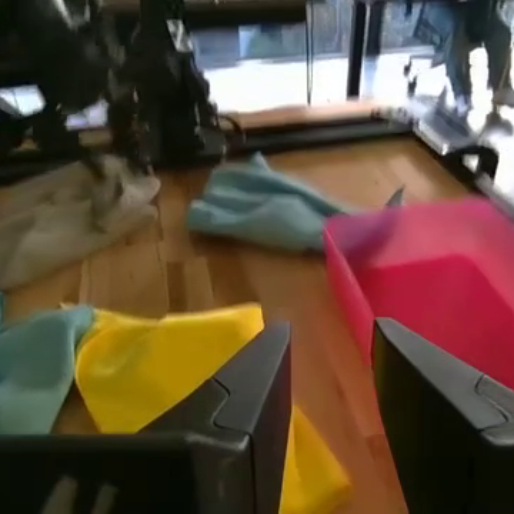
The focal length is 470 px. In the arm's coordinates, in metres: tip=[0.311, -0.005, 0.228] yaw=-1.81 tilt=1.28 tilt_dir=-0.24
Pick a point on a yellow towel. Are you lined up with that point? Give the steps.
Yellow towel: pixel (163, 363)
Spot straight below the gripper: below the image
Offset right in the image ~ -0.112 m
Offset up in the image ~ 0.164 m
Image right, in the arm's axes = (cos(yaw), sin(yaw)) = (cos(-1.81), sin(-1.81)) = (-0.237, -0.972)
Image up, in the arm's axes = (-sin(yaw), cos(yaw)) = (0.972, -0.237)
Move = offset right * image right + offset up * image up = -0.112 * (-0.237, -0.972) + 0.164 * (0.972, -0.237) = (0.186, 0.070) m
New position = tip + move = (0.311, -0.005) + (0.186, 0.070) = (0.497, 0.065) m
Distance to move = sqrt(0.186**2 + 0.070**2) = 0.199 m
Lined up (within 0.02 m)? 0.199 >= 0.02, so no
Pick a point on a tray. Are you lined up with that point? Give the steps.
Tray: pixel (499, 314)
Spot straight below the gripper: below the image
Offset right in the image ~ 0.192 m
Offset up in the image ~ 0.253 m
Image right, in the arm's axes = (cos(yaw), sin(yaw)) = (cos(-1.81), sin(-1.81)) = (-0.237, -0.972)
Image up, in the arm's axes = (-sin(yaw), cos(yaw)) = (0.972, -0.237)
Move = offset right * image right + offset up * image up = 0.192 * (-0.237, -0.972) + 0.253 * (0.972, -0.237) = (0.200, -0.247) m
New position = tip + move = (0.311, -0.005) + (0.200, -0.247) = (0.511, -0.252) m
Distance to move = sqrt(0.200**2 + (-0.247)**2) = 0.318 m
Lined up (within 0.02 m)? 0.318 >= 0.02, so no
